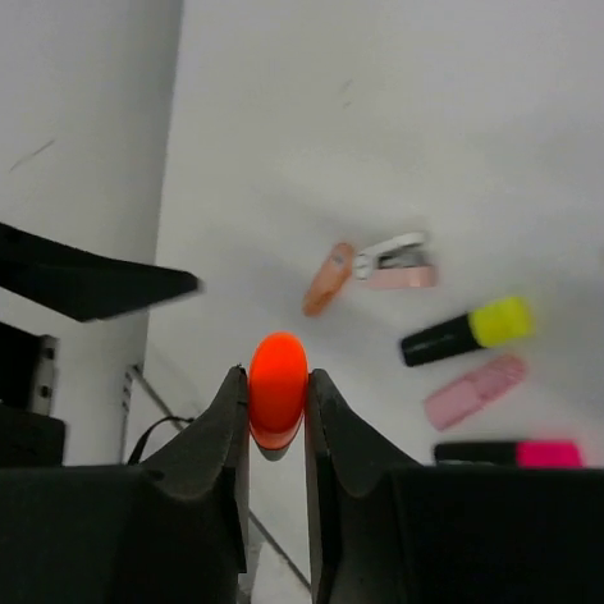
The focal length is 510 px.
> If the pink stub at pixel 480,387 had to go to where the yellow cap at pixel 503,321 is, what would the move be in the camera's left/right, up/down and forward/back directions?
right by 0.7 cm, up by 4.5 cm, back by 2.1 cm
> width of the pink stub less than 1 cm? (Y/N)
N
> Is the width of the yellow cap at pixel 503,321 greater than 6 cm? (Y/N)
N
